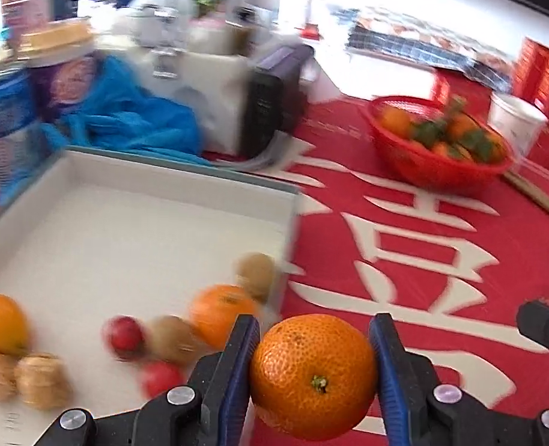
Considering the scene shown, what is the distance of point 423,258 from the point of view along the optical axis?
0.262 m

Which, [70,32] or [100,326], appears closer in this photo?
[100,326]

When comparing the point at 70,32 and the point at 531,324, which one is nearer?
the point at 531,324

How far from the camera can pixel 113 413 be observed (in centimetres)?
15.4

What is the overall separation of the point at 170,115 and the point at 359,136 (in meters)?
0.218

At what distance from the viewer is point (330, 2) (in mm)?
1601

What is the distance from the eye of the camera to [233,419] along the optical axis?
0.077 m

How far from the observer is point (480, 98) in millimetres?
1183

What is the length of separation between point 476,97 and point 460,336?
129.0 centimetres

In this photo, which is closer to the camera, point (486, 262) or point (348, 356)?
point (348, 356)

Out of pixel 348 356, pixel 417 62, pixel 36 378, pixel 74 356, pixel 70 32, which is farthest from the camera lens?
pixel 417 62

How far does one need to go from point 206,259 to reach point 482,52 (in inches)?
62.28

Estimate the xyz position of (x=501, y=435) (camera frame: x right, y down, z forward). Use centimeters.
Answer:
(4.8, 4.6, 5.9)

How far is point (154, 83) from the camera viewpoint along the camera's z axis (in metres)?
0.313

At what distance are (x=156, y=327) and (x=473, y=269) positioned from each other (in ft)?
0.754

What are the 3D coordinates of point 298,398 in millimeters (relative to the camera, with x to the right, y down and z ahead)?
(5, 44, 85)

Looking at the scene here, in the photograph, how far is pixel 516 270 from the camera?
25.8cm

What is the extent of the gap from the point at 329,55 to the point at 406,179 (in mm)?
1323

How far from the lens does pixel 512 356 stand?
0.194 meters

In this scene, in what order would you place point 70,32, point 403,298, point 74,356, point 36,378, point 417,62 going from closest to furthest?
point 36,378, point 74,356, point 403,298, point 70,32, point 417,62

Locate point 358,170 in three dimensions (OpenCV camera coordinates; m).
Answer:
(0.082, -0.052, 0.353)

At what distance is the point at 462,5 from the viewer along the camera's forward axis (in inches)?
55.44

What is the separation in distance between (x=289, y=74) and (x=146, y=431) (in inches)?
11.79
